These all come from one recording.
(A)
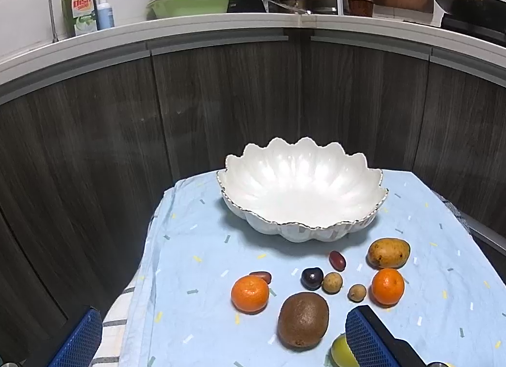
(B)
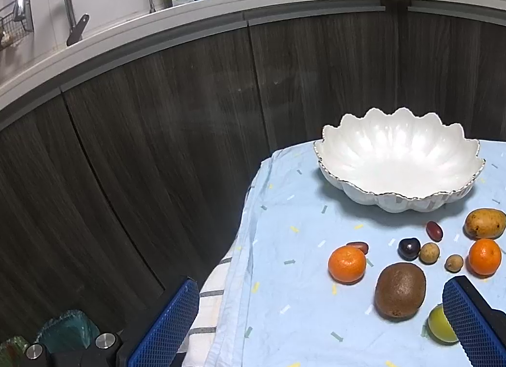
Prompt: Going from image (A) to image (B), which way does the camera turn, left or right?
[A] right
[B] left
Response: B

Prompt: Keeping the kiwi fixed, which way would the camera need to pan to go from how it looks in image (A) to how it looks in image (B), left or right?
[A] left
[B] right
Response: A

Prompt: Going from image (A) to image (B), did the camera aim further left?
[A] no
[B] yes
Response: B

